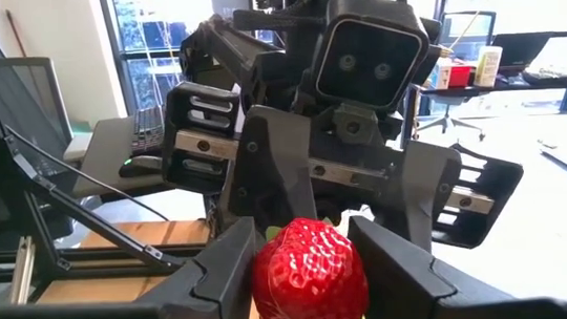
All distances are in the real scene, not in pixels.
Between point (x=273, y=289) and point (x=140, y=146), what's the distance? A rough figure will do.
Approx. 1016 millimeters.
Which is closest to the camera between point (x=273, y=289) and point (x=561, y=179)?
Point (x=273, y=289).
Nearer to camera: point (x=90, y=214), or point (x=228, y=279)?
Point (x=228, y=279).
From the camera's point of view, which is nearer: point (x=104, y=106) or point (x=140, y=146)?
Point (x=140, y=146).
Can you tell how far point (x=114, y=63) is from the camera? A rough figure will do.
Approx. 3371 millimeters.
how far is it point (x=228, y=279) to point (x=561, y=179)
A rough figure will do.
Approx. 3395 millimeters.
